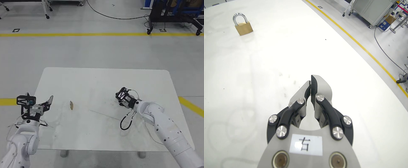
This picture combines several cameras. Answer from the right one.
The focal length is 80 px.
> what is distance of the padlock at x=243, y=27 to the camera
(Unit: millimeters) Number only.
217
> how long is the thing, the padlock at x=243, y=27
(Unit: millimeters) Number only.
62
